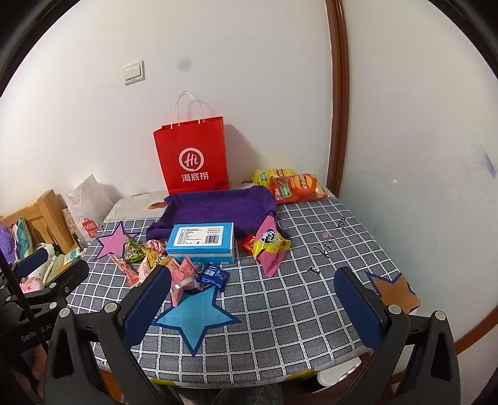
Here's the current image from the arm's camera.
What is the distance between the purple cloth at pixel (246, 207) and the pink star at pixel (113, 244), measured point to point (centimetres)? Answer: 45.8cm
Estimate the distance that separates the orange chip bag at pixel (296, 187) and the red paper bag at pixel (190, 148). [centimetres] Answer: 37.2cm
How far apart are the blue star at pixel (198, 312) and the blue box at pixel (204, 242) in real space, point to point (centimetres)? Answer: 15.6cm
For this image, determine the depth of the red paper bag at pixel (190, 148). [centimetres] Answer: 57.1cm
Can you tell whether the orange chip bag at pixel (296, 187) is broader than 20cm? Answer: no
